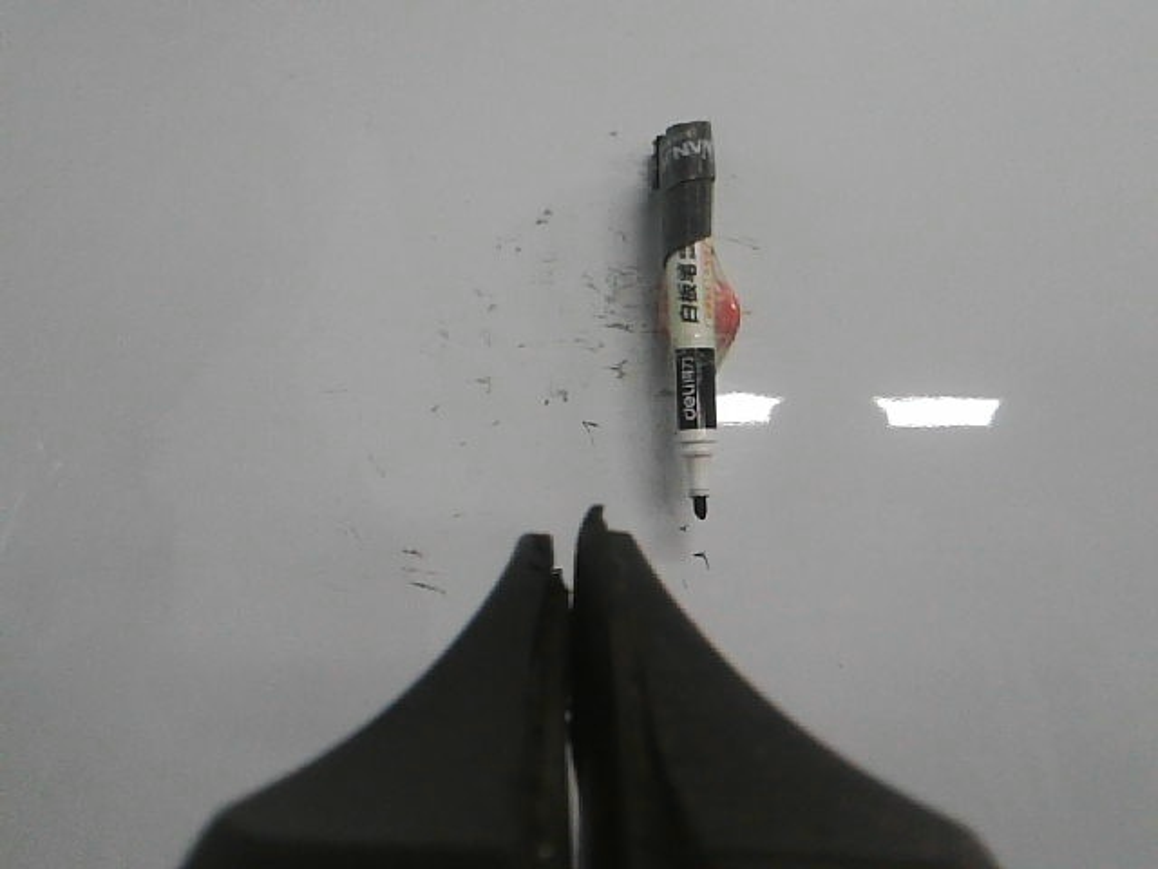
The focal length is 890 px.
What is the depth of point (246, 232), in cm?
34.2
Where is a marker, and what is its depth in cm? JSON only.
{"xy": [684, 162], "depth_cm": 30.7}
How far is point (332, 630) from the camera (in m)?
0.328
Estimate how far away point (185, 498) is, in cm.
33.5
